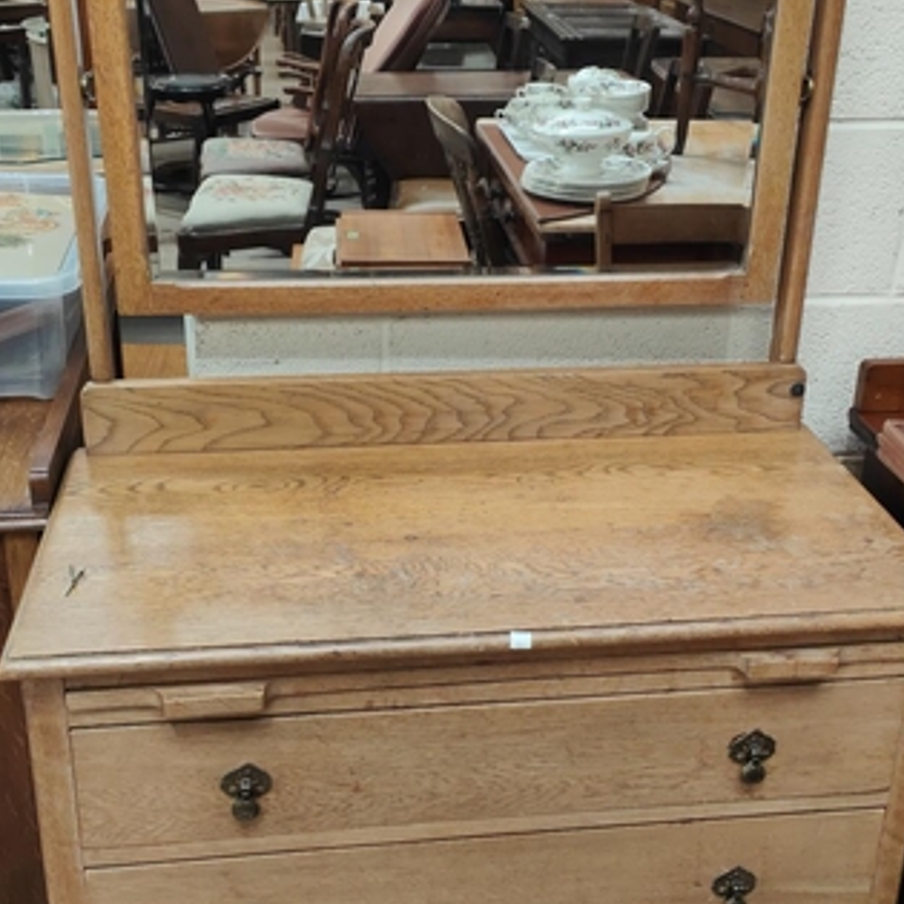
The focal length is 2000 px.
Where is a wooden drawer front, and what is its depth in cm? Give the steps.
Location: (480, 761)
Edge pixels: (78, 790), (899, 727)
Apparent span = √((899 - 78)² + (790 - 727)²) = 823 px
Real span ≈ 82.0 cm
Distance = focal length × real span / apparent span = 2000 × 82.0 / 823 = 199.3 cm
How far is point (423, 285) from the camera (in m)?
2.194
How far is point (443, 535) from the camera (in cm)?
205.6
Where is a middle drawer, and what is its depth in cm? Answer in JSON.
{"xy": [477, 902], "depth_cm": 206.2}
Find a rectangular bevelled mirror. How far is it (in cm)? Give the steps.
Location: (558, 30)
Edge pixels: (93, 35), (804, 58)
Apparent span = √((804 - 93)² + (58 - 35)²) = 711 px
Real span ≈ 73.9 cm
Distance = focal length × real span / apparent span = 2000 × 73.9 / 711 = 207.9 cm
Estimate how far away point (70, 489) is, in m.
2.119
